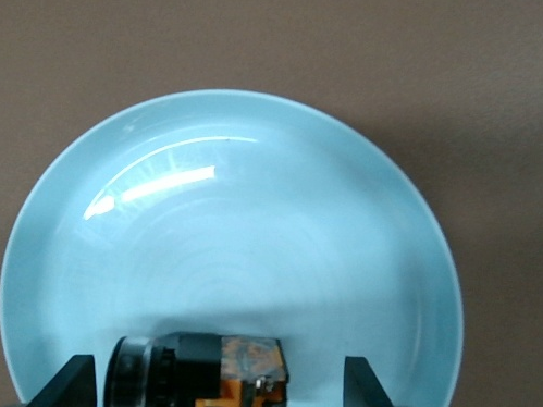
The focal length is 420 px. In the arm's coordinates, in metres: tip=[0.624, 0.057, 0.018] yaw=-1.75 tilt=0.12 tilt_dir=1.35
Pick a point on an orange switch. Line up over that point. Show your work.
Orange switch: pixel (210, 391)
Going straight down, the gripper lands at: (219, 379)
Gap right in the picture ~ -0.001 m
Gap up in the picture ~ 0.002 m
Picture right, in the arm's axes = (cos(yaw), sin(yaw)) = (cos(-1.75), sin(-1.75)) = (-0.178, -0.984)
Picture up, in the arm's axes = (-sin(yaw), cos(yaw)) = (0.984, -0.178)
Move = gap right * picture right + gap up * picture up = -0.001 * (-0.178, -0.984) + 0.002 * (0.984, -0.178) = (0.002, 0.001) m
Target = tip + move = (0.624, 0.057) + (0.002, 0.001) = (0.626, 0.058) m
Distance to move = sqrt(0.002**2 + 0.001**2) = 0.002 m
Lined up before moving (within 0.02 m)? 0.002 < 0.02, so yes
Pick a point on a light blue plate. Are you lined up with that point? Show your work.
Light blue plate: pixel (221, 195)
Going straight down, the gripper lands at: (219, 379)
Gap right in the picture ~ -0.001 m
Gap up in the picture ~ 0.071 m
Picture right, in the arm's axes = (cos(yaw), sin(yaw)) = (cos(-1.75), sin(-1.75)) = (-0.178, -0.984)
Picture up, in the arm's axes = (-sin(yaw), cos(yaw)) = (0.984, -0.178)
Move = gap right * picture right + gap up * picture up = -0.001 * (-0.178, -0.984) + 0.071 * (0.984, -0.178) = (0.070, -0.012) m
Target = tip + move = (0.624, 0.057) + (0.070, -0.012) = (0.694, 0.045) m
Distance to move = sqrt(0.070**2 + (-0.012)**2) = 0.071 m
Lined up (within 0.02 m)? 0.071 >= 0.02, so no
